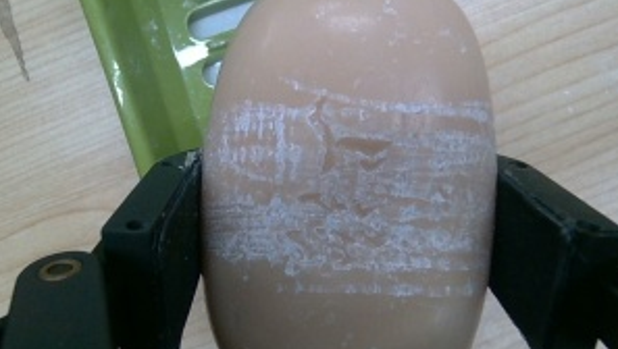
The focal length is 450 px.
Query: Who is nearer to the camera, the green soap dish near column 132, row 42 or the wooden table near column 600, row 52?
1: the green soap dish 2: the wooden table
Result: 1: the green soap dish
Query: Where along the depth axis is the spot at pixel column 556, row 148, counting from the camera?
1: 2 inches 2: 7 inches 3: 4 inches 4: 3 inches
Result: 2: 7 inches
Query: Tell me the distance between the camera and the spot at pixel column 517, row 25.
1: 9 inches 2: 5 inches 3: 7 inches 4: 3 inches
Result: 3: 7 inches
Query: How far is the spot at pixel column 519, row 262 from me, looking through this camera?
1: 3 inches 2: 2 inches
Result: 1: 3 inches
